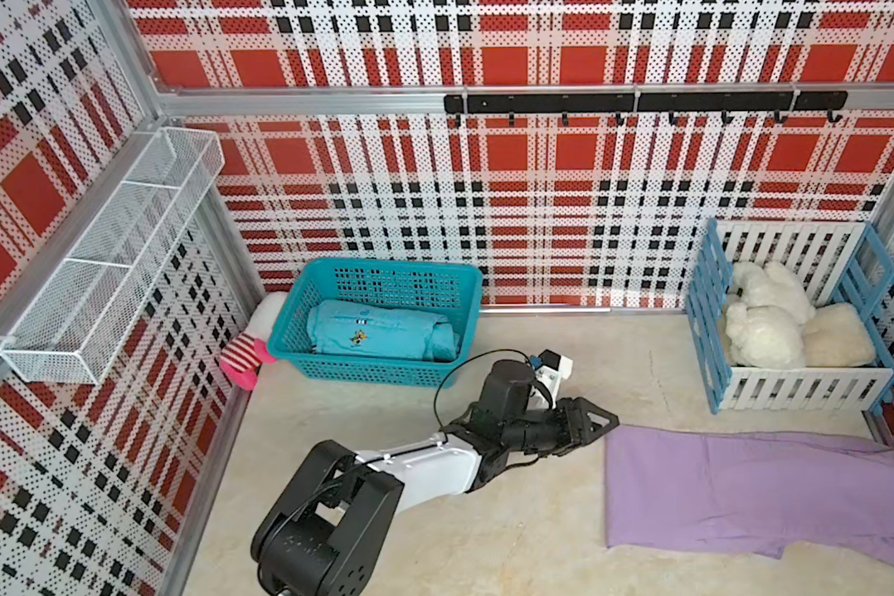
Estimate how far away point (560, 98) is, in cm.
89.3
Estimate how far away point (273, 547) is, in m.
0.520
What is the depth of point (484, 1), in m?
0.826
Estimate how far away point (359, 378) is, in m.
1.103
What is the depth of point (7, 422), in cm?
66.6
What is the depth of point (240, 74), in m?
0.900
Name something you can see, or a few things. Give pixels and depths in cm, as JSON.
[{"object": "black hook rail", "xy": [782, 102], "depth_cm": 90.4}, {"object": "white fluffy plush toy", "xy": [770, 309], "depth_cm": 101.8}, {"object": "cream fluffy cushion", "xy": [836, 336], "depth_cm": 107.6}, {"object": "folded teal garment", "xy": [393, 329], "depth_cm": 109.4}, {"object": "teal plastic basket", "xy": [391, 323], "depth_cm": 109.7}, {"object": "blue white slatted crate", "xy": [849, 263], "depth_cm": 115.2}]
